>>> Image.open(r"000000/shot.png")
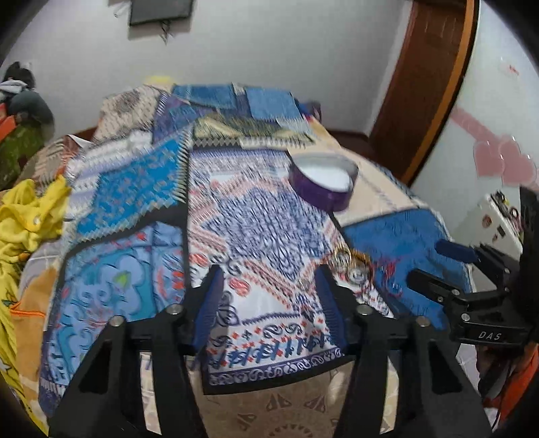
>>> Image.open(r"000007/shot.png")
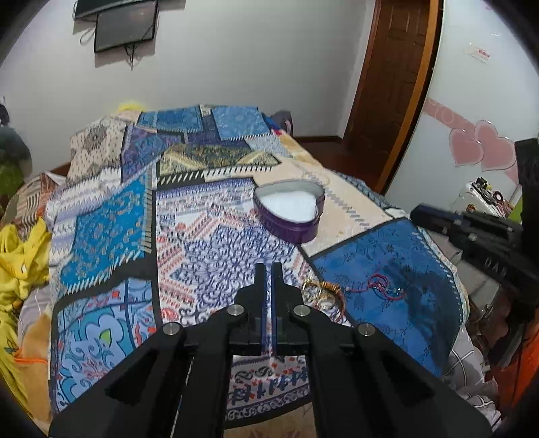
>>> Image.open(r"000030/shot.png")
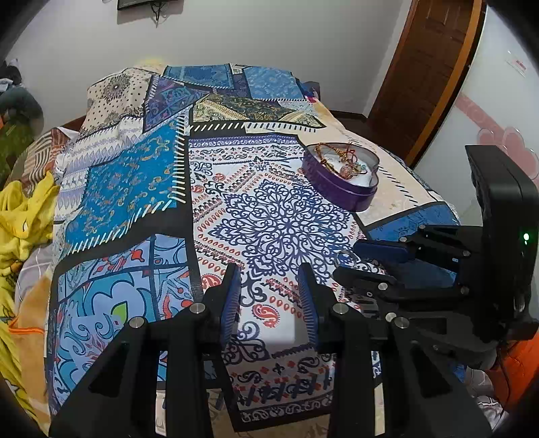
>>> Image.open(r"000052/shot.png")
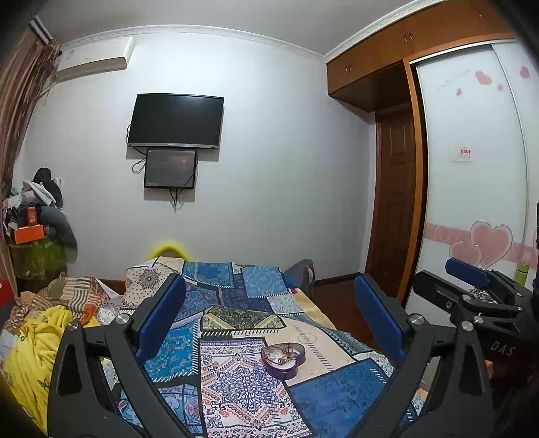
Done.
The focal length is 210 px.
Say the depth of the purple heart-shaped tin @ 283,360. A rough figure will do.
The camera sees the purple heart-shaped tin @ 283,360 at a depth of 15 inches.
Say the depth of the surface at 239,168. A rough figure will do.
The surface at 239,168 is at a depth of 65 inches.
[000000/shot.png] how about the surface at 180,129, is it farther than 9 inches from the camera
yes
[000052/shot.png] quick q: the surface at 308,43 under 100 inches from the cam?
yes
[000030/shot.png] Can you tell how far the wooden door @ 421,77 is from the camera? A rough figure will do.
The distance from the camera to the wooden door @ 421,77 comes out to 45 inches.
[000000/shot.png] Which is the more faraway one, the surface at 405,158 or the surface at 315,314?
Of the surface at 405,158 and the surface at 315,314, the more distant from the viewpoint is the surface at 405,158.
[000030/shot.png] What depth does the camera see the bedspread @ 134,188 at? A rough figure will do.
Judging by eye, the bedspread @ 134,188 is 7 inches from the camera.
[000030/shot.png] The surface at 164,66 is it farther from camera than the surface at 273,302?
yes
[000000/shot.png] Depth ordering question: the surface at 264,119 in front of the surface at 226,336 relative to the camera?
no
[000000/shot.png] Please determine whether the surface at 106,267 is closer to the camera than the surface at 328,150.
yes
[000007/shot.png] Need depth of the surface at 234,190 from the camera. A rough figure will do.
The distance between the lens and the surface at 234,190 is 13 inches.
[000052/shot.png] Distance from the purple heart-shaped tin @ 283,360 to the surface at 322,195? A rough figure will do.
The actual distance between the surface at 322,195 and the purple heart-shaped tin @ 283,360 is close to 69 inches.
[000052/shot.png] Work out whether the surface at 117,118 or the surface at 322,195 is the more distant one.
As for the surface at 117,118 and the surface at 322,195, the farther away is the surface at 322,195.
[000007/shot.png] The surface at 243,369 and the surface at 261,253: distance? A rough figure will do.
The estimated distance from the surface at 261,253 to the surface at 243,369 is 5 inches.
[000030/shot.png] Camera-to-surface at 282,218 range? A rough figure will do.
The camera sees the surface at 282,218 at a depth of 8 inches.
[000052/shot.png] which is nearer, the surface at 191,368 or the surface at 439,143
The surface at 191,368 and the surface at 439,143 differ in depth, and the closer of them is the surface at 191,368.
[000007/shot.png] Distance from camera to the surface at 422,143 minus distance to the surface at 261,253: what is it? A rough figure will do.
How much farther the surface at 422,143 is than the surface at 261,253 from the camera: 26 inches.
